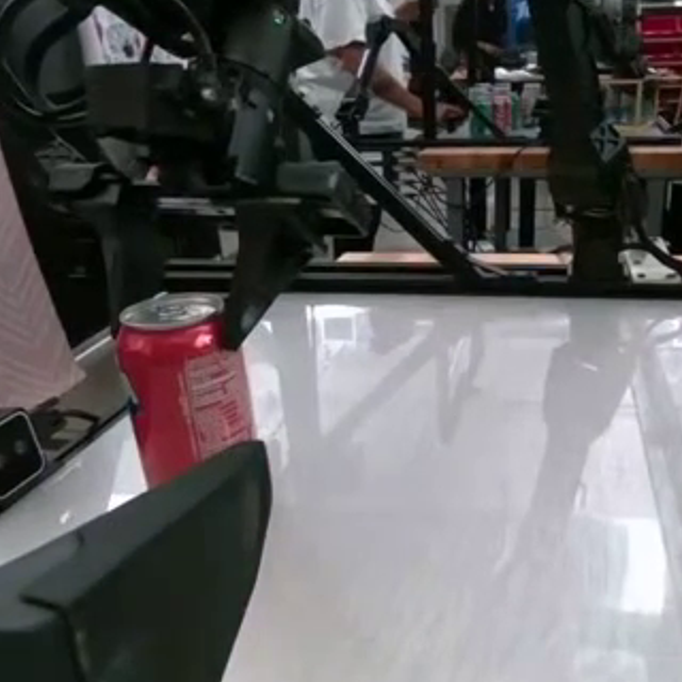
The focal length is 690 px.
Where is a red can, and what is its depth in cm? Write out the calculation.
Location: (190, 378)
Endpoints: (136, 396), (246, 371)
Span in pixels = sqrt((246 - 136)**2 + (396 - 371)**2) = 113 px
True span ~ 5.6 cm
Depth = focal length * true span / span in pixels = 690 * 5.6 / 113 = 34.2 cm
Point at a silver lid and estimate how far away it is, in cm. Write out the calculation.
Location: (171, 312)
Endpoints: (120, 319), (223, 304)
Span in pixels = sqrt((223 - 120)**2 + (319 - 304)**2) = 104 px
True span ~ 5.3 cm
Depth = focal length * true span / span in pixels = 690 * 5.3 / 104 = 35.2 cm
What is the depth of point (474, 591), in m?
0.339
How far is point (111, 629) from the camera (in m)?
0.065
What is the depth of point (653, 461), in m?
0.442
